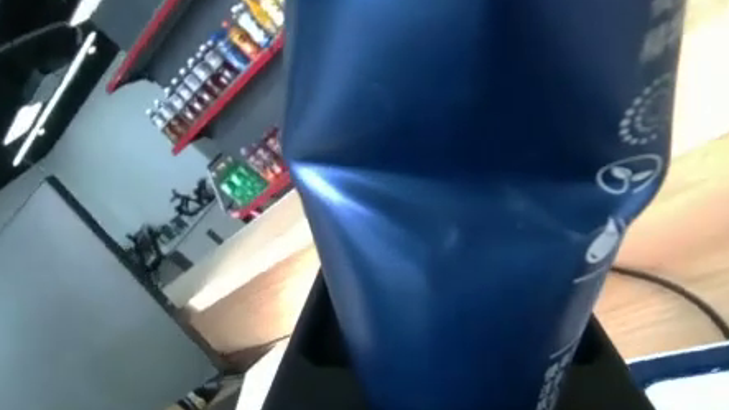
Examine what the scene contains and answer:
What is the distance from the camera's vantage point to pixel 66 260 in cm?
62.9

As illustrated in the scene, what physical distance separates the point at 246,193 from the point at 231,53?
0.598 meters

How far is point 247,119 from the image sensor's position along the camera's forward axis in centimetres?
228.5

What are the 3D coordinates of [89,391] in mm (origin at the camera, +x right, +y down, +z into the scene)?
(-357, 243, 714)

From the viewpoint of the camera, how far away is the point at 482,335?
5.5cm

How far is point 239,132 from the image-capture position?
2340 mm

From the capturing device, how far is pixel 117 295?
2.034ft

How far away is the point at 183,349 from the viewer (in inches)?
24.23

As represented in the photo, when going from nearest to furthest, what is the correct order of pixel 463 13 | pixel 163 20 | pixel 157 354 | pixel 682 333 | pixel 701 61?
pixel 463 13 → pixel 682 333 → pixel 701 61 → pixel 157 354 → pixel 163 20

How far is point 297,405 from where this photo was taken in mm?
71

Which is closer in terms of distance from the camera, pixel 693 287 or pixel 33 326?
pixel 693 287

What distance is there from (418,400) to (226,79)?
7.321 feet

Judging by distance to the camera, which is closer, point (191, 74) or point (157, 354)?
point (157, 354)

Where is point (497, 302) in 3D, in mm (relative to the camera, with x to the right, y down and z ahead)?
(13, 10, 53)

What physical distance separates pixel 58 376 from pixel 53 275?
16.9 centimetres

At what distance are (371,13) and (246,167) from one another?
236.2cm

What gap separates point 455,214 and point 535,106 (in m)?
0.012

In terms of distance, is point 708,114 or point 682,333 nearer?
point 682,333

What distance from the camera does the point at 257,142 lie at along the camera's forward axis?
2311mm

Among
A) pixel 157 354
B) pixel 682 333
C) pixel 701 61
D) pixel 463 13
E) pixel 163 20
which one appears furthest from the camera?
pixel 163 20

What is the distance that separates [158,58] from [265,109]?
0.496m

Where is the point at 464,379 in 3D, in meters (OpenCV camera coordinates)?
(0.011, 0.019, 0.058)

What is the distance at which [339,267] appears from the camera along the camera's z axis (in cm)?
5.7
